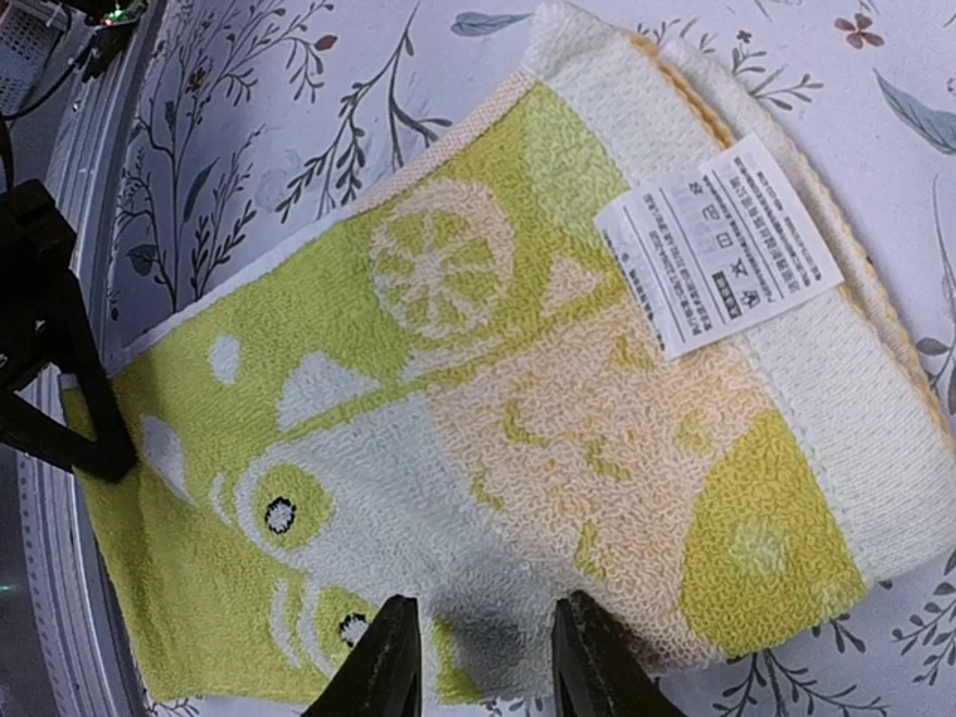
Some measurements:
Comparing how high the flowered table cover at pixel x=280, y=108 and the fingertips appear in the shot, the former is higher.
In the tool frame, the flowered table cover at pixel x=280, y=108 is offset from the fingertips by 3 inches to the left, 4 inches up and 5 inches forward.
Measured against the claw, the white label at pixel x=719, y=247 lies right.
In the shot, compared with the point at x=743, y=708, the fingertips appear higher.
